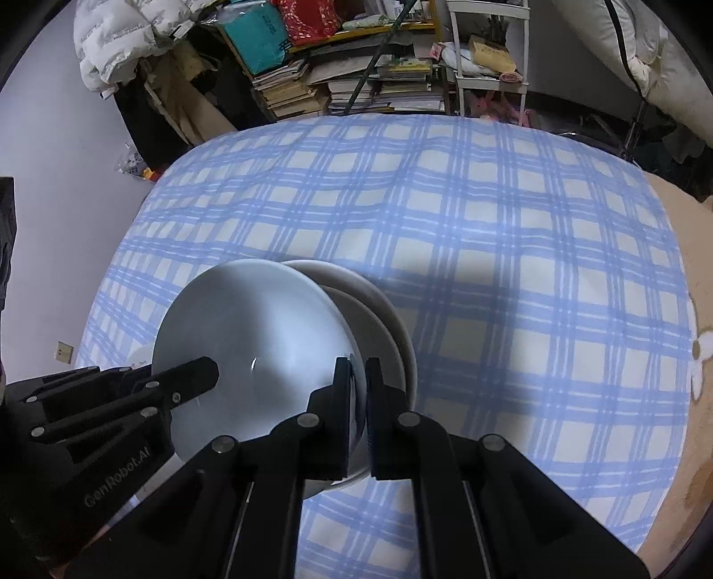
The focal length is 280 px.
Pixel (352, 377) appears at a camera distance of 10.6 centimeters.
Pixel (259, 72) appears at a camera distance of 68.5 centimeters.
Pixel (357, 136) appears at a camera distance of 29.0 centimeters.
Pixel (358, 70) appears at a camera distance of 68.5 centimeters.
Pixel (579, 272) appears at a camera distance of 16.1 centimeters.
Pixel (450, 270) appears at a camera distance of 19.9 centimeters.
